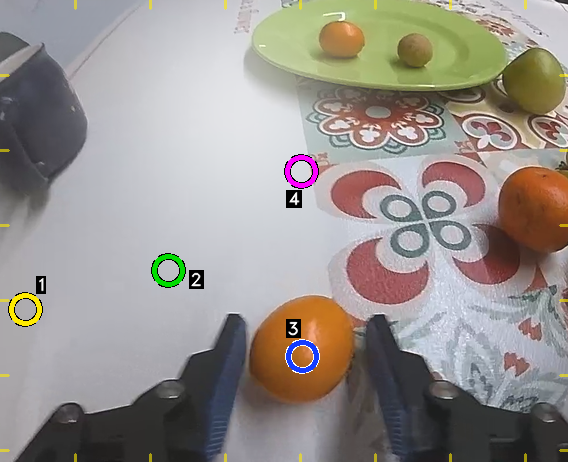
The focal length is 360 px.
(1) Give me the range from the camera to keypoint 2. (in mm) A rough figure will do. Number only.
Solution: 157
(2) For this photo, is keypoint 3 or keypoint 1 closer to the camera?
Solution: keypoint 3
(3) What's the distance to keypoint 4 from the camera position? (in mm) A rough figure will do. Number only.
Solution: 186
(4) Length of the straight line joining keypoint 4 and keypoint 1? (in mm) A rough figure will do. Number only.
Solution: 171
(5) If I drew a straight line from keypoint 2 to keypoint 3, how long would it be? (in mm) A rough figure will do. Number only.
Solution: 85
